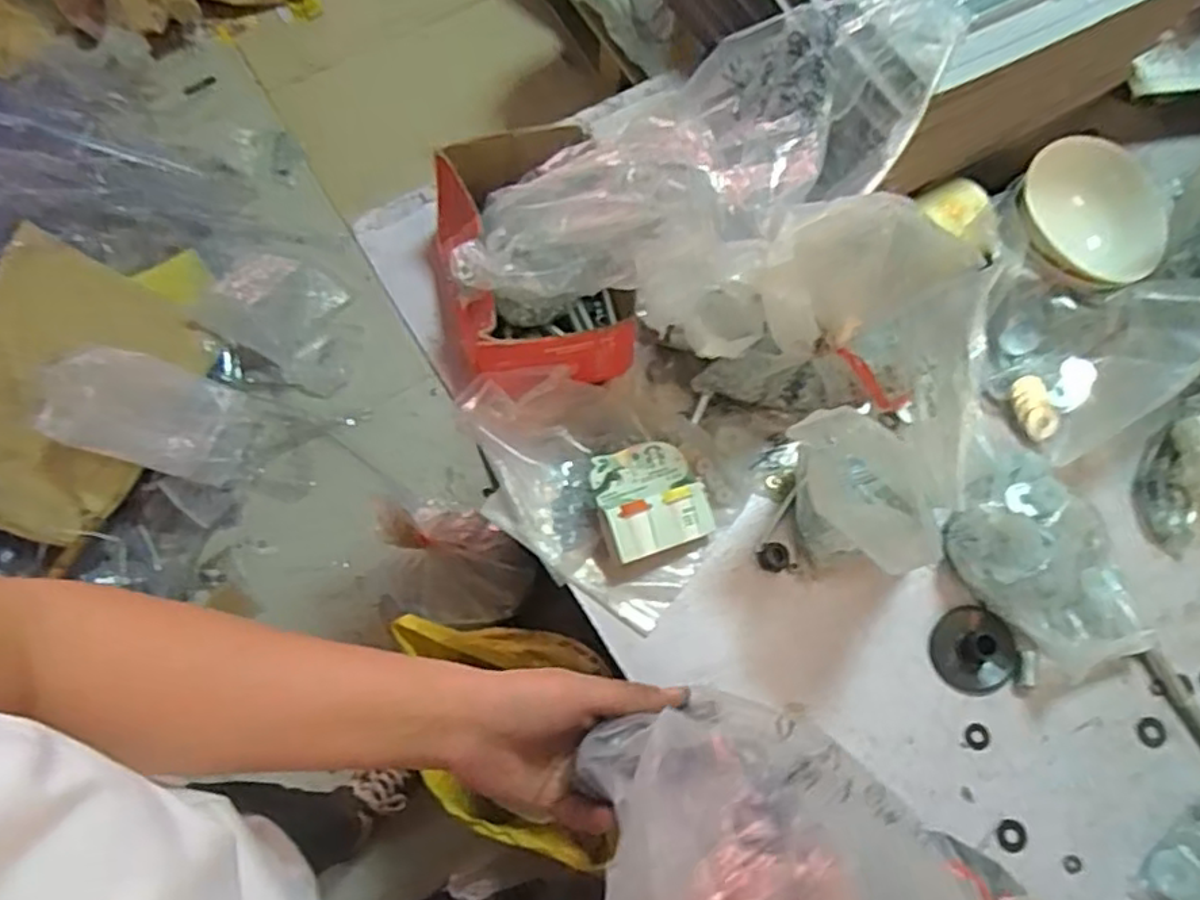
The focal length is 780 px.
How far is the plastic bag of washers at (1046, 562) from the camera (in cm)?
67.7
